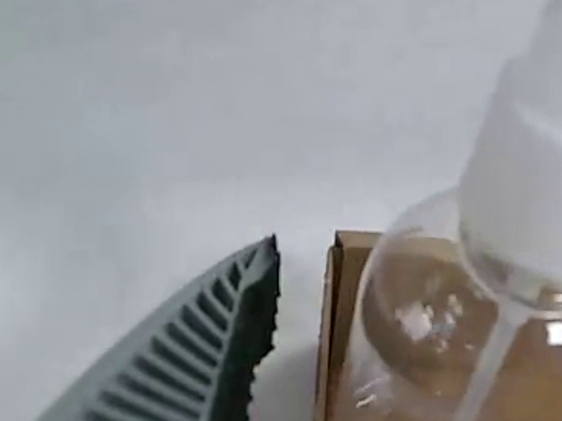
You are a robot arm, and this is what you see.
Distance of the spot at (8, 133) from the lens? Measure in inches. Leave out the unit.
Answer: 9.7
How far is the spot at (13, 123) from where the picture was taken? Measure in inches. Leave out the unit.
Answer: 9.9
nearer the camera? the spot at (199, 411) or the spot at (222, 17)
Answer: spot at (199, 411)
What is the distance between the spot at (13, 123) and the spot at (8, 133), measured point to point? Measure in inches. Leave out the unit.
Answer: 0.2
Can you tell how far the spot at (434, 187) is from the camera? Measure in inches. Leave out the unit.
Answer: 9.2
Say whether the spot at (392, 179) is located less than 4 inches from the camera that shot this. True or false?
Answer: false
